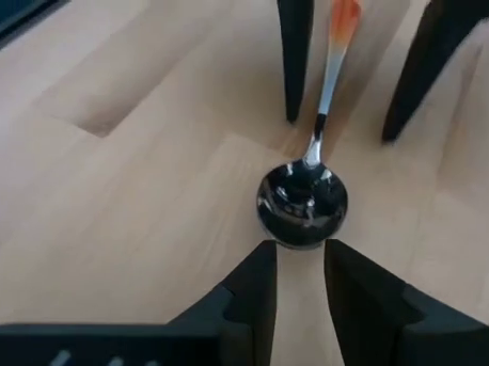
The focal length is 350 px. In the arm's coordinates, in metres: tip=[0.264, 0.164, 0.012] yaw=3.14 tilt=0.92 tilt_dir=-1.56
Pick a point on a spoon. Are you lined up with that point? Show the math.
Spoon: pixel (302, 203)
Where the gripper would land if lowered straight down: (294, 272)
Offset right in the image ~ 0.004 m
Offset up in the image ~ 0.024 m
Image right, in the arm's axes = (cos(yaw), sin(yaw)) = (cos(3.14), sin(3.14)) = (-1.000, 0.002)
Image up, in the arm's axes = (-sin(yaw), cos(yaw)) = (-0.002, -1.000)
Move = offset right * image right + offset up * image up = 0.004 * (-1.000, 0.002) + 0.024 * (-0.002, -1.000) = (-0.004, -0.024) m
New position = tip + move = (0.264, 0.164) + (-0.004, -0.024) = (0.260, 0.140) m
Length of the move = sqrt((-0.004)**2 + (-0.024)**2) = 0.024 m
Lined up (within 0.02 m)? 0.024 >= 0.02, so no
